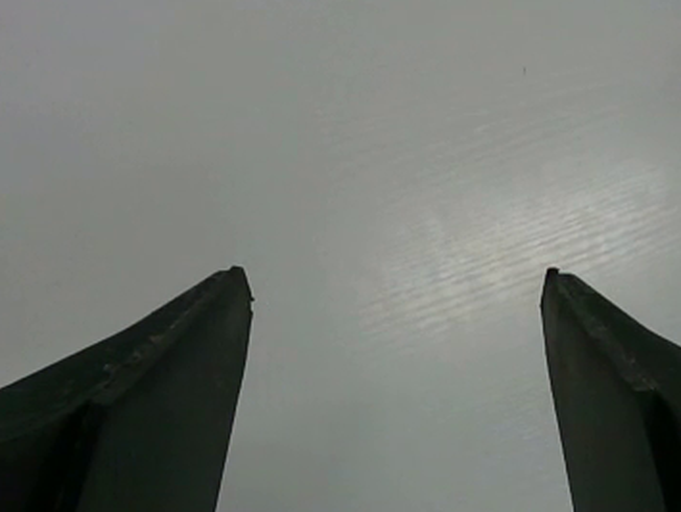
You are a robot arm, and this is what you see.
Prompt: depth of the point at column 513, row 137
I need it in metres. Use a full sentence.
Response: The point at column 513, row 137 has a depth from the camera of 0.374 metres.

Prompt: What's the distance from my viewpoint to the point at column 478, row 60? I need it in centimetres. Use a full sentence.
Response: The point at column 478, row 60 sits 38.0 centimetres from the camera.

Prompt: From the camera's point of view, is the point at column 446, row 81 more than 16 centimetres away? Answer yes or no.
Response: Yes.

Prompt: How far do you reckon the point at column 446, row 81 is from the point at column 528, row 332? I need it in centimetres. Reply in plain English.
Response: Straight-line distance, the point at column 446, row 81 to the point at column 528, row 332: 13.3 centimetres.

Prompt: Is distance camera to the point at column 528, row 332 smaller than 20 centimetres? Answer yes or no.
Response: No.

